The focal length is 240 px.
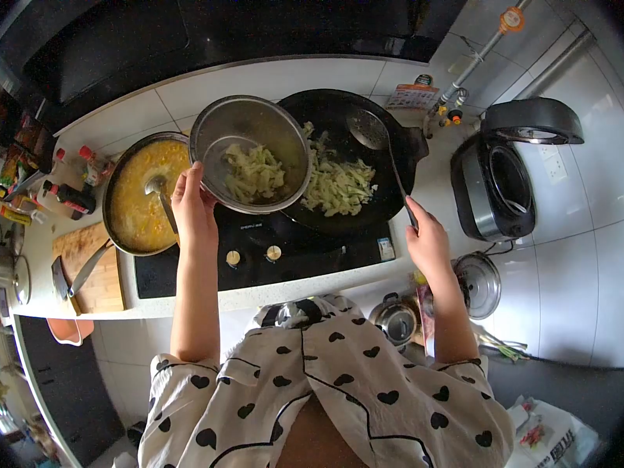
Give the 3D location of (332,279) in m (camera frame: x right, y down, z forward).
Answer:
(0.055, 0.120, 0.626)

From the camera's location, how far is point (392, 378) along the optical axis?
225mm

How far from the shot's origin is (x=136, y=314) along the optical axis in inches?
20.40

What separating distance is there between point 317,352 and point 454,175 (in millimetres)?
698

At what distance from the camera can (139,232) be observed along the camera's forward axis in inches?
17.58

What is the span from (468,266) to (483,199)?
23.60 inches

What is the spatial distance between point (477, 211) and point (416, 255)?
15.86 inches

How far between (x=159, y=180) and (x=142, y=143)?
13.6 centimetres

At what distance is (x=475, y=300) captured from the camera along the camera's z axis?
91.1cm

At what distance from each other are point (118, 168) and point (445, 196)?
39.62 inches

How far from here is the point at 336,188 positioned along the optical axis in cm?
54.8

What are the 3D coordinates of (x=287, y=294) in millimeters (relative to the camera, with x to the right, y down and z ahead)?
(-62, 158, 609)

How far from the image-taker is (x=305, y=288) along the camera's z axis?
0.615 metres

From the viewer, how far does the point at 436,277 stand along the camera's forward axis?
321mm

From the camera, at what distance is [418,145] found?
0.489 metres

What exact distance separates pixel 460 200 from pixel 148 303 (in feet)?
3.269

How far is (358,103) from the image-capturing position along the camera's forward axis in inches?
21.03

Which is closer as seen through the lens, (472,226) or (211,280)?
(211,280)

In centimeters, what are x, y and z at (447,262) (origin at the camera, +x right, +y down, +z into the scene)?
(20.7, 4.5, 32.3)
